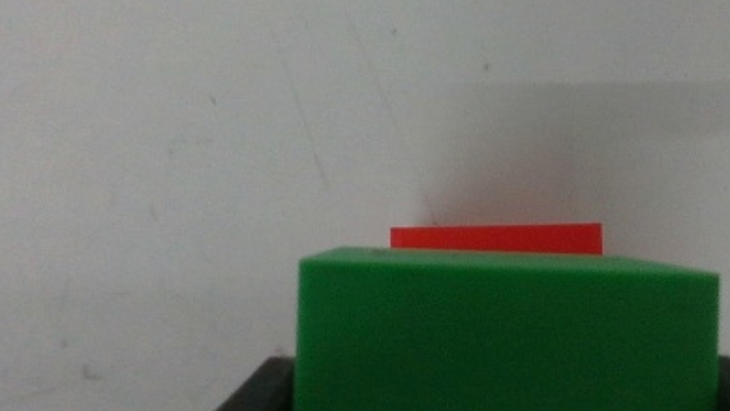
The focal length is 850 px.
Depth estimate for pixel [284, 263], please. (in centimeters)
24.5
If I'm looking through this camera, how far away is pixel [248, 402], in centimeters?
10.3
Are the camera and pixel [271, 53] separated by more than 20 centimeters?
Yes
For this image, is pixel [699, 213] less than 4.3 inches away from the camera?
No
